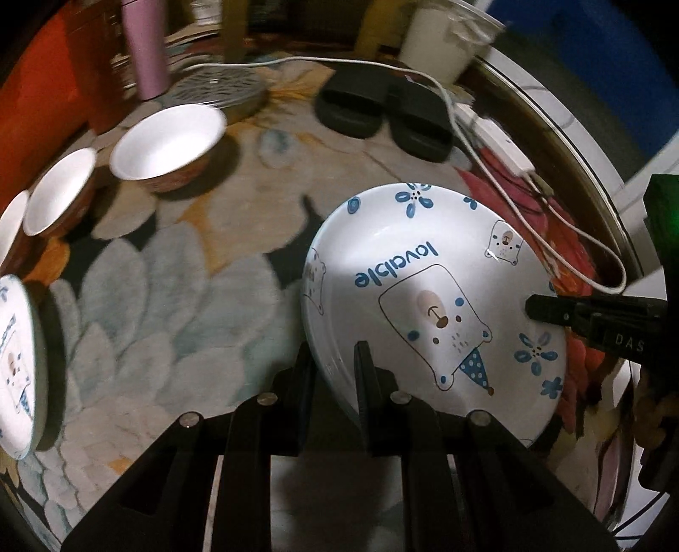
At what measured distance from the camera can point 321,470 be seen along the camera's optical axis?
0.15m

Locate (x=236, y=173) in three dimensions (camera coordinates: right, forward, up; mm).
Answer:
(-102, 230, 109)

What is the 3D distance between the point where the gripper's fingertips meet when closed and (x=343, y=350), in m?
0.003

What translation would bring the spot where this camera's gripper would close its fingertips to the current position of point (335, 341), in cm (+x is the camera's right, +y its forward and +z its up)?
(-0.1, 0.2, 0.5)

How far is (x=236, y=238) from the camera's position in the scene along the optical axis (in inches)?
8.02

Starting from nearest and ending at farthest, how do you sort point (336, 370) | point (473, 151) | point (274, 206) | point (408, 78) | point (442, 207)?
point (336, 370) → point (442, 207) → point (274, 206) → point (473, 151) → point (408, 78)

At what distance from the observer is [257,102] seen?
0.26m

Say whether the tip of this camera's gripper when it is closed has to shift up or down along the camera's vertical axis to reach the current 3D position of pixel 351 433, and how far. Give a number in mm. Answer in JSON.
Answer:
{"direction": "down", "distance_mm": 74}

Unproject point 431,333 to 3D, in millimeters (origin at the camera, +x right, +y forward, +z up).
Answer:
(59, 156, -32)

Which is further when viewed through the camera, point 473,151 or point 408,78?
point 408,78

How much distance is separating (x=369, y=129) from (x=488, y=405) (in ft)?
1.03

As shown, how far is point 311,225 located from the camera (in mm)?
225

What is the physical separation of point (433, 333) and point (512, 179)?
1.246 feet

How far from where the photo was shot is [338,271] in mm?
154

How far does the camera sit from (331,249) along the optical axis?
149 mm

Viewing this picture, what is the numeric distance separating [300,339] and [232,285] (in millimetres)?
66

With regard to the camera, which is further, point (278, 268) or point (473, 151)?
point (473, 151)

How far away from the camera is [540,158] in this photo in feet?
1.38

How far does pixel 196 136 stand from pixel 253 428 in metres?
0.26

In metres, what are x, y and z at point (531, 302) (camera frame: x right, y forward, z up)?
(0.146, 0.158, -0.015)

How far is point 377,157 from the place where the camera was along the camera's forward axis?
282mm

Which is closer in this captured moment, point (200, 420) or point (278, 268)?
point (200, 420)

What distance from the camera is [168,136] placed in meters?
0.20

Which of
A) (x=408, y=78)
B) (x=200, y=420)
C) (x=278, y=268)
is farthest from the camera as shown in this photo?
(x=408, y=78)

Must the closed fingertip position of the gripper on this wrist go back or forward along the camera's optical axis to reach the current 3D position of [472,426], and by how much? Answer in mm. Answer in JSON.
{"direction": "back", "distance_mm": 68}

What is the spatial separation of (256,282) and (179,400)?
10.9 cm

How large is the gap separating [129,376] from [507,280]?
11.89 inches
